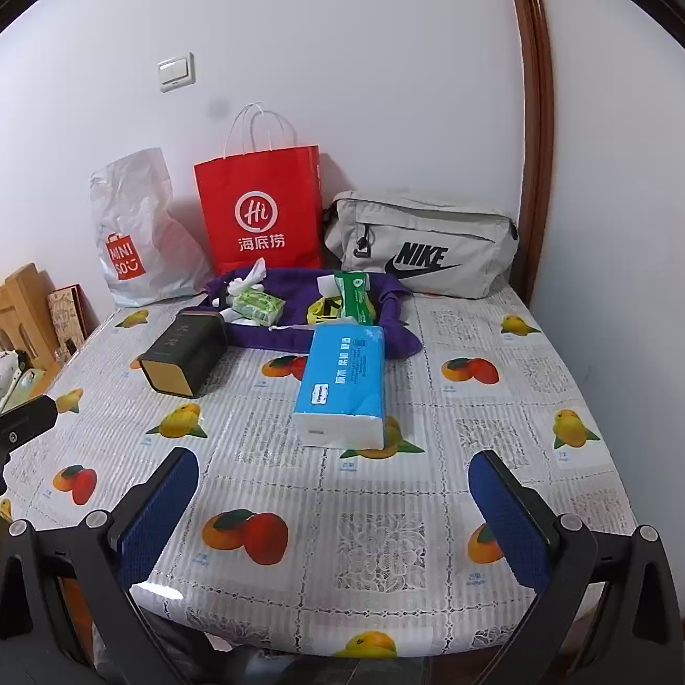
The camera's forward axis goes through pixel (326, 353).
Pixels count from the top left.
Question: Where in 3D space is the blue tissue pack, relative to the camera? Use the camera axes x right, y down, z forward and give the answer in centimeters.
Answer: (0.6, 5.0, 30.8)

